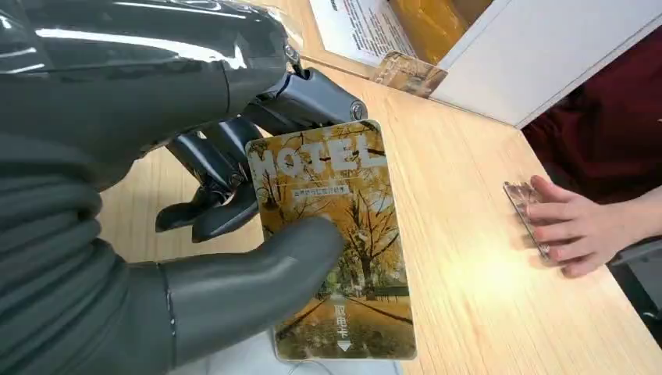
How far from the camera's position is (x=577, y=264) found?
0.309 metres

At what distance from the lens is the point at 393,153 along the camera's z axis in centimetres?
28.8
